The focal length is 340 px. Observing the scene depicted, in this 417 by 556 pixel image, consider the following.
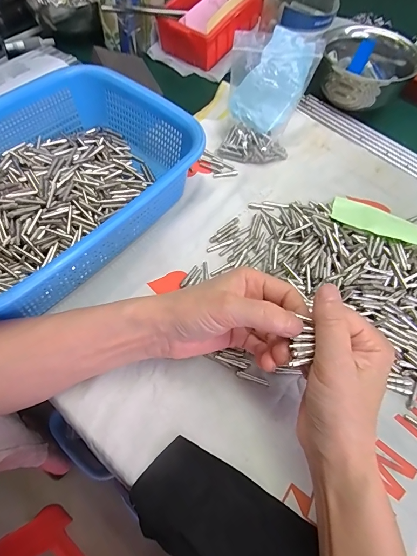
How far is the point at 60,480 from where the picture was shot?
84.3 centimetres

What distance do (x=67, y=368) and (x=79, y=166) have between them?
0.238m

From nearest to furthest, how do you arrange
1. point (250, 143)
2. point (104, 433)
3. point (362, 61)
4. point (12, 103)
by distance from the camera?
point (104, 433) → point (12, 103) → point (250, 143) → point (362, 61)

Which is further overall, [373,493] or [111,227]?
[111,227]

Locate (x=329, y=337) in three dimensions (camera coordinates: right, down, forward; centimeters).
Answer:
(7.2, 3.6, 20.5)

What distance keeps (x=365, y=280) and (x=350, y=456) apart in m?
0.181

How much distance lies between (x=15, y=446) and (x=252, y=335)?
2.129 ft

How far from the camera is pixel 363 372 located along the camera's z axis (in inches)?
8.21

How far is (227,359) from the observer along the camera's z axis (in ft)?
0.962

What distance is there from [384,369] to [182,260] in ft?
0.679

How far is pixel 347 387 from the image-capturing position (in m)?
0.200

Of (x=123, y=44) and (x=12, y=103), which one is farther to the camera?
(x=123, y=44)

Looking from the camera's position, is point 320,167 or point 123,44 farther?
point 123,44

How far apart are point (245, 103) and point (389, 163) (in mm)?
192

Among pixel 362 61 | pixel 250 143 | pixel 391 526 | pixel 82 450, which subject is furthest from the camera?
pixel 82 450

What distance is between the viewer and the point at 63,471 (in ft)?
2.697

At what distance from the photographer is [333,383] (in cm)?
19.9

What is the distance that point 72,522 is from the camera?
805 mm

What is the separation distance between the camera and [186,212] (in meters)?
0.379

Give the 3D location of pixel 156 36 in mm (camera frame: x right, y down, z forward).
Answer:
(-79, -360, 533)

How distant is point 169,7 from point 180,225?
1.140 feet

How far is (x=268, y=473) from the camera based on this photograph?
0.822 ft

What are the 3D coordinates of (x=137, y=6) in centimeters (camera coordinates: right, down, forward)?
(-9.7, -36.4, 48.1)
